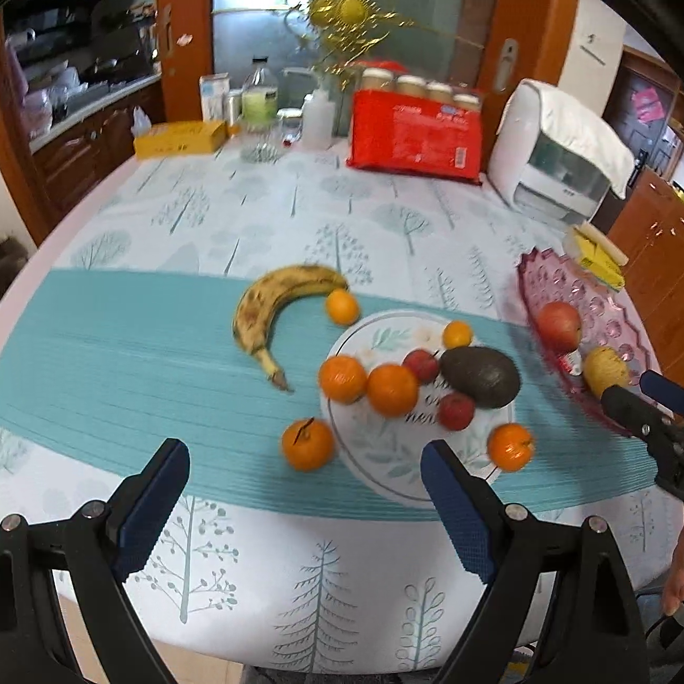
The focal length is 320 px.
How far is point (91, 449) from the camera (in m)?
0.234
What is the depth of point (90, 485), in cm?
21.8
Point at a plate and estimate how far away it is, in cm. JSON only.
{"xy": [380, 450], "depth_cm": 25.5}
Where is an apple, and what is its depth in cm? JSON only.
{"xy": [456, 409], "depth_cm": 24.8}
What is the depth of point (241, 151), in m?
0.503
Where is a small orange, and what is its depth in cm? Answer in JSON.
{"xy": [307, 445], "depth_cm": 22.3}
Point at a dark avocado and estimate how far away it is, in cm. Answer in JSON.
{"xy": [482, 373], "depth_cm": 25.0}
